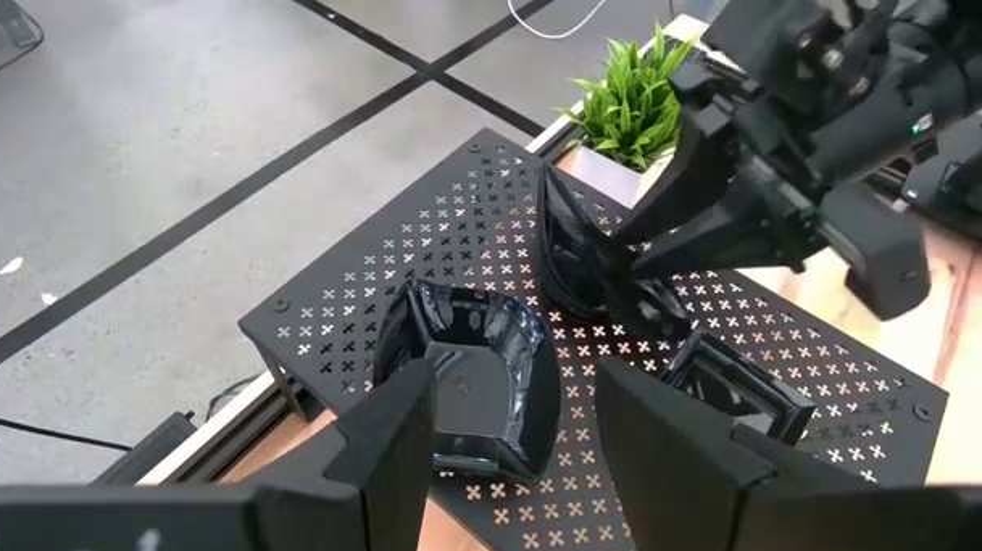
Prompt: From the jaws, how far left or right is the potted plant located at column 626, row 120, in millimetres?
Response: right by 112 mm

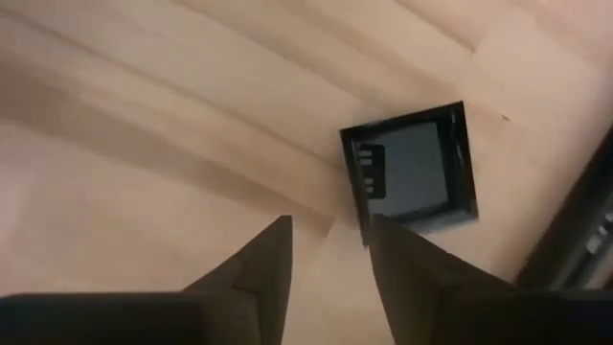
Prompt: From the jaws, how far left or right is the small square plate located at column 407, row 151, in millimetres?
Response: right by 44 mm

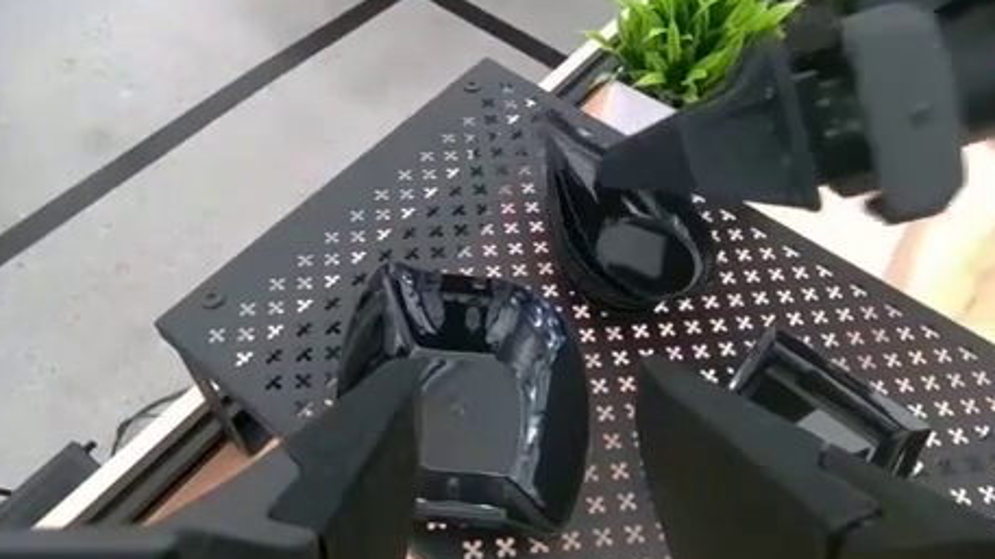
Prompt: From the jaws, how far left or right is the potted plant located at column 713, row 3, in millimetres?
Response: right by 132 mm

